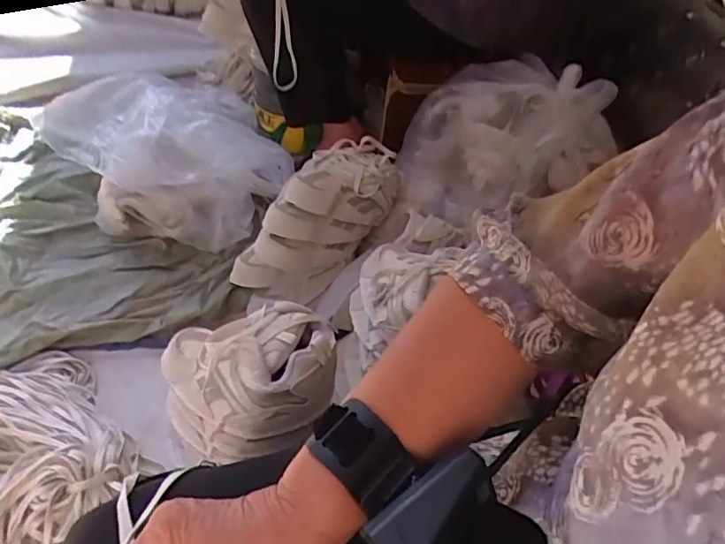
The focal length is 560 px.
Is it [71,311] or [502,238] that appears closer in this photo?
[502,238]

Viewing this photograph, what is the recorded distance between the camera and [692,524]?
7.10 inches

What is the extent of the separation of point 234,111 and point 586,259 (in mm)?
1191

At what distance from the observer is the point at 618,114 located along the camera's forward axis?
96.9 cm

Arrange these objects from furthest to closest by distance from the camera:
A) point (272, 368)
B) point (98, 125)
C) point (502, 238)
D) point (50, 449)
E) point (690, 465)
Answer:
point (98, 125), point (50, 449), point (272, 368), point (502, 238), point (690, 465)

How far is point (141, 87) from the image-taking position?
1.230 metres

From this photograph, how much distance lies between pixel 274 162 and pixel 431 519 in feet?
3.059

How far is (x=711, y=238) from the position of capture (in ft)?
0.660

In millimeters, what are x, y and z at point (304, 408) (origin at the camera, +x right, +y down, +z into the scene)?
(-56, 133, 548)

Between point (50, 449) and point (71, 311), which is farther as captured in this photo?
point (71, 311)

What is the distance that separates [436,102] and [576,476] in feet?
2.971

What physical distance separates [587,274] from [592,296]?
1.3cm

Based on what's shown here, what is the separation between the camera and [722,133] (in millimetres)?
227

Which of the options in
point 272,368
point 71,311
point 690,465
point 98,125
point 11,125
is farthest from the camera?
point 11,125

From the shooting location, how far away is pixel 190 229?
1.047 meters

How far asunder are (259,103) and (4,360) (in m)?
0.761

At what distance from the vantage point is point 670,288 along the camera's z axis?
21.5 centimetres

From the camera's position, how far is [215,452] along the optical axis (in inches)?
22.73

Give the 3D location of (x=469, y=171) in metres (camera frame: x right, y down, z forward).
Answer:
(0.178, -0.166, 0.931)

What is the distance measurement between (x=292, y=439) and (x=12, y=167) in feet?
3.256

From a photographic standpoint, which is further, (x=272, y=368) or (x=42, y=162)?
(x=42, y=162)

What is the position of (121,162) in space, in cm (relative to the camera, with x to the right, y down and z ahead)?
(-43.3, -19.8, 101.0)

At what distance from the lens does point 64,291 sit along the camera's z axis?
970mm
